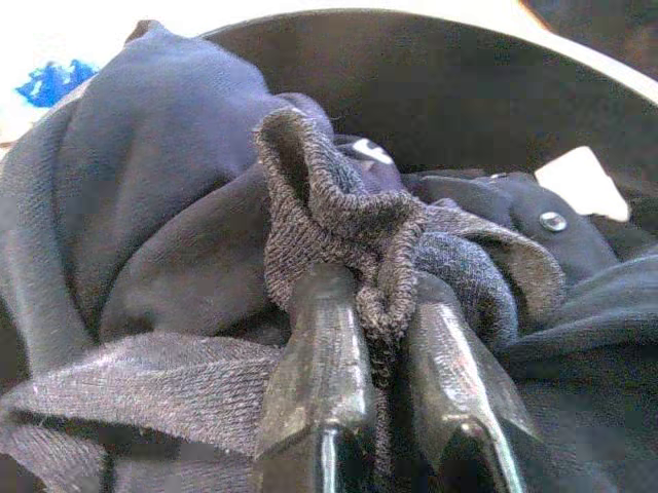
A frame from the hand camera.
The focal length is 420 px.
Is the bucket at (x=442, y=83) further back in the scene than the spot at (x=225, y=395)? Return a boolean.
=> true
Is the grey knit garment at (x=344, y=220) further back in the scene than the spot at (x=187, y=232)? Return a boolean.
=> false
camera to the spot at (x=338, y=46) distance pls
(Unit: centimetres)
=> 23.3
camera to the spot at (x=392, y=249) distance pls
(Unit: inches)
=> 3.4
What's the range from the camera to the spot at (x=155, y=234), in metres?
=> 0.119
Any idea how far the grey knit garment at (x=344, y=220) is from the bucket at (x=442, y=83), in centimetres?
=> 20.0
